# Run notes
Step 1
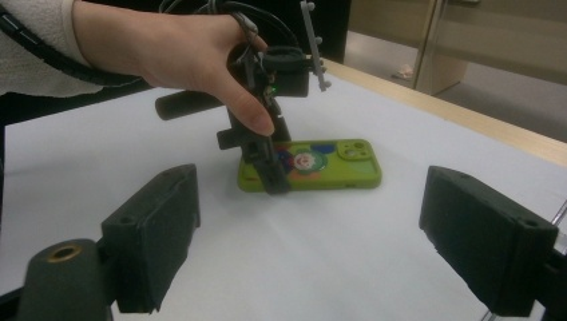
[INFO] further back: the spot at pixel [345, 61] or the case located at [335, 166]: spot at pixel [345, 61]
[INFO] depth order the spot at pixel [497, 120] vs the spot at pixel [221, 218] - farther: spot at pixel [497, 120]
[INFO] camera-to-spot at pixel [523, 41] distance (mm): 1264
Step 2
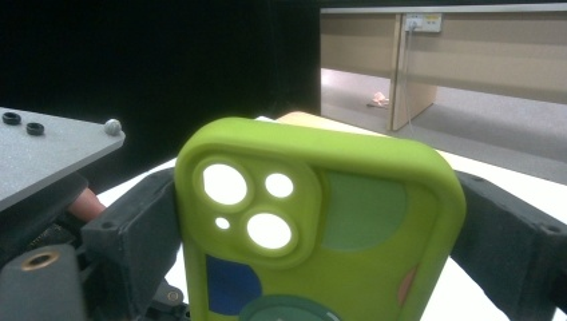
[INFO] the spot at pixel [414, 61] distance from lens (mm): 1527
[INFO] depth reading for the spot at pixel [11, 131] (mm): 87
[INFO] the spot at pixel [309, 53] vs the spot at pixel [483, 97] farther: spot at pixel [483, 97]
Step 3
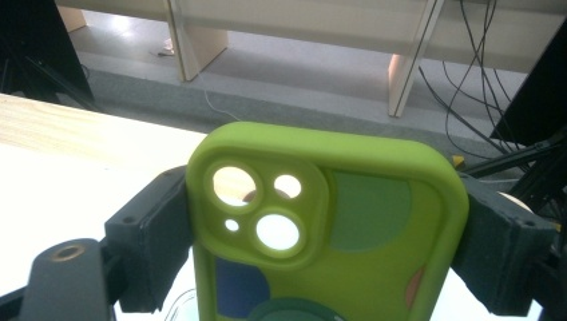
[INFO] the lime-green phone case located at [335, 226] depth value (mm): 82
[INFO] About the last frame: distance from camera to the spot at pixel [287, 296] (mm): 92
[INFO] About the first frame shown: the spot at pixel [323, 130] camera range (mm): 394
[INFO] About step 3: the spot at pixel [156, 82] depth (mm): 1653
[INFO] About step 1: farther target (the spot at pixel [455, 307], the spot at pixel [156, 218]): spot at pixel [455, 307]
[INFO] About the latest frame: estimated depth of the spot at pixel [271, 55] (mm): 1993
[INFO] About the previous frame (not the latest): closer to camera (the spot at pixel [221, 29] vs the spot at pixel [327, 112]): spot at pixel [221, 29]
